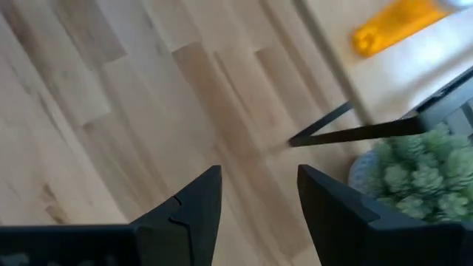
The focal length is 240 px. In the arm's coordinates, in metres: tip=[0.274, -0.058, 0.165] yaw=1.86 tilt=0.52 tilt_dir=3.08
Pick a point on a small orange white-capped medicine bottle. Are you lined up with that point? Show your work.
Small orange white-capped medicine bottle: at (408, 15)
Going straight down, the gripper lands at: (221, 168)
Offset right in the picture ≈ 0.127 m
Offset up in the picture ≈ 0.119 m
Picture right, in the arm's axes = (cos(yaw), sin(yaw)) = (cos(1.86), sin(1.86)) = (-0.285, 0.958)
Picture up, in the arm's axes = (-sin(yaw), cos(yaw)) = (-0.958, -0.285)
Move = offset right × picture right + offset up × picture up = 0.127 × (-0.285, 0.958) + 0.119 × (-0.958, -0.285) = (-0.150, 0.088) m
Goal = tip + move = (0.274, -0.058) + (-0.150, 0.088) = (0.124, 0.030) m
Length of the move = √((-0.150)² + 0.088²) = 0.174 m
Lined up (within 0.02 m)? 0.174 ≥ 0.02, so no
